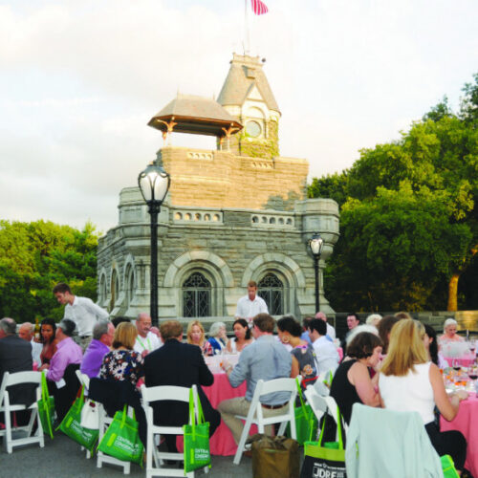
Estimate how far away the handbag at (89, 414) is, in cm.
626.6
